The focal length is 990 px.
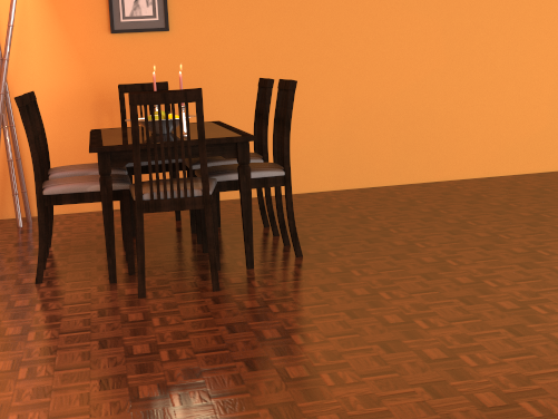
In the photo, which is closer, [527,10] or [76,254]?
[76,254]

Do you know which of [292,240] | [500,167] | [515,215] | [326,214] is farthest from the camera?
[500,167]

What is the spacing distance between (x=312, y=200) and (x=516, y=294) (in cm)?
276

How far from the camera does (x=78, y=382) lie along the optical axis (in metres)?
2.93

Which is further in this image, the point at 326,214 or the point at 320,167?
the point at 320,167

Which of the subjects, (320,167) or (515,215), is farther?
(320,167)

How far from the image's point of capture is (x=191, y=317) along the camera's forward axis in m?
3.57

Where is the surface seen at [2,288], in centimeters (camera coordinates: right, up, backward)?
(-116, -33, -426)

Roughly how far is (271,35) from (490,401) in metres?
4.21

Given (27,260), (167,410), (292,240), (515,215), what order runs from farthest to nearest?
1. (515,215)
2. (27,260)
3. (292,240)
4. (167,410)

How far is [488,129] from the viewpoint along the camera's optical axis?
6731mm

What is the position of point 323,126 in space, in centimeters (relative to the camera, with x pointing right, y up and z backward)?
(30, 55, -652)

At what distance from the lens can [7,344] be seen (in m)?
3.38

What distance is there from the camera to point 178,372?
116 inches

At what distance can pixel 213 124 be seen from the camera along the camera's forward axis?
16.9 feet

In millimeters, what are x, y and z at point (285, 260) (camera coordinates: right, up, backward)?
(32, -224, -4443)

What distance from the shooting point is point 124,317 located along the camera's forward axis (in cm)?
364

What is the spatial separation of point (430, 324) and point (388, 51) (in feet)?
11.7

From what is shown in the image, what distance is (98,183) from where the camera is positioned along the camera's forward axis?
4.28 meters

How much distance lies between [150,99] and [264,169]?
803mm

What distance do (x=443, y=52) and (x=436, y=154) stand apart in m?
0.69

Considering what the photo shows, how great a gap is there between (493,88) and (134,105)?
3579 mm

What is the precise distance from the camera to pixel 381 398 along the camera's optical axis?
2614 mm
